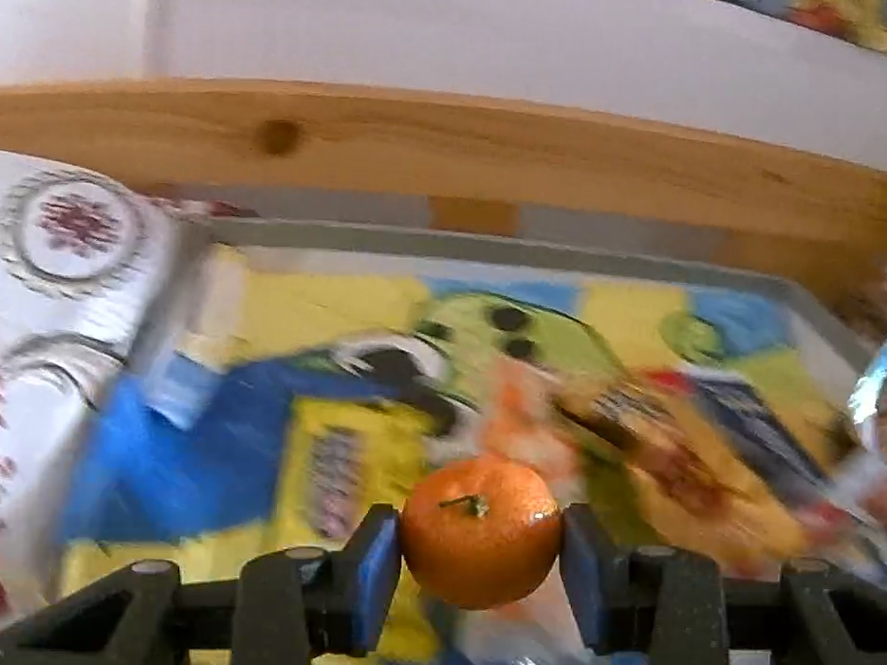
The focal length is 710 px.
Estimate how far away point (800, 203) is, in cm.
40.1
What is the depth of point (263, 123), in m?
0.33
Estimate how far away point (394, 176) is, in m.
0.36
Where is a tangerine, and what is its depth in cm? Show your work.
Position in the image: (480, 520)
Edges: (463, 459), (502, 607)
Size in the image = sqrt((502 - 463)^2 + (607 - 459)^2) = 153 px
True size: about 3.3 cm
Depth = focal length * true size / size in the image = 710 * 3.3 / 153 = 15.3 cm
